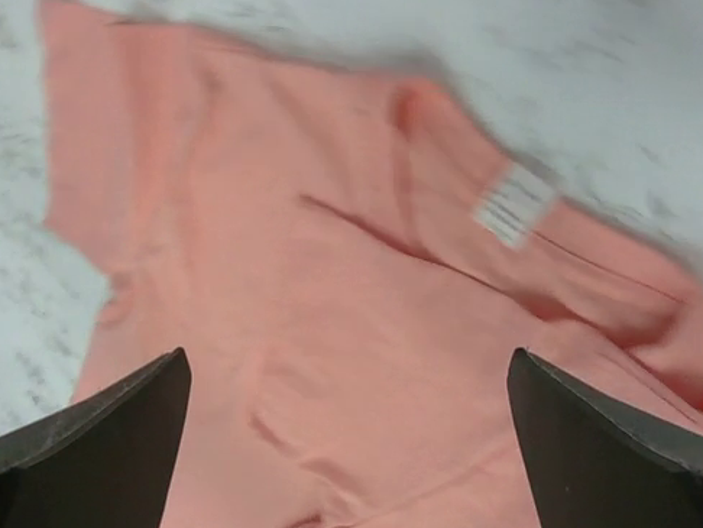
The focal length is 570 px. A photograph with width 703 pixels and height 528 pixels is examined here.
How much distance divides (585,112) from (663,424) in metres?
0.164

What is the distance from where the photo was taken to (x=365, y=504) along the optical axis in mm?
362

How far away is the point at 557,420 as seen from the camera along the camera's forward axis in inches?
4.44

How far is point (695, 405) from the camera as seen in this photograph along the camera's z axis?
23.5 centimetres

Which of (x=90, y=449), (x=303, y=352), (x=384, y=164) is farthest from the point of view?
(x=303, y=352)

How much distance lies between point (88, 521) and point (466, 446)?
246 mm

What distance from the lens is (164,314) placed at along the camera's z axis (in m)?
0.416

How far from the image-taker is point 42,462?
3.13 inches

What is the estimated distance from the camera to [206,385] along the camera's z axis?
16.33 inches

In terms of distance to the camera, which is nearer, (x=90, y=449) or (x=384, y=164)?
(x=90, y=449)

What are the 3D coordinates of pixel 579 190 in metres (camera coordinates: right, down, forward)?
(0.095, -0.031, 0.236)

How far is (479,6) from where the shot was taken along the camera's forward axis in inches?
9.31

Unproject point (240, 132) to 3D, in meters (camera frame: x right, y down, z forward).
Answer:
(-0.063, -0.075, 0.325)

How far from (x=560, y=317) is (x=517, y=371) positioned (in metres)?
0.125

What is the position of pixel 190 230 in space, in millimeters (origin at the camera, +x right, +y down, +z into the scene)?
(-106, -22, 373)

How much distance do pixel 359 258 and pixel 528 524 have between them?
6.73 inches

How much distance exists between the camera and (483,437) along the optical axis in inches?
11.72

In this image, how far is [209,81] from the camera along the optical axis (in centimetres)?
32.7

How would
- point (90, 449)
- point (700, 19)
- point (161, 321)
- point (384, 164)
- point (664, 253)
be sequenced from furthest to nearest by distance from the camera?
point (161, 321) > point (384, 164) > point (664, 253) > point (700, 19) > point (90, 449)

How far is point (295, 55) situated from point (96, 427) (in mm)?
237

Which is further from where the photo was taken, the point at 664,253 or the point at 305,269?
the point at 305,269

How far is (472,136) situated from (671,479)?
0.659 feet
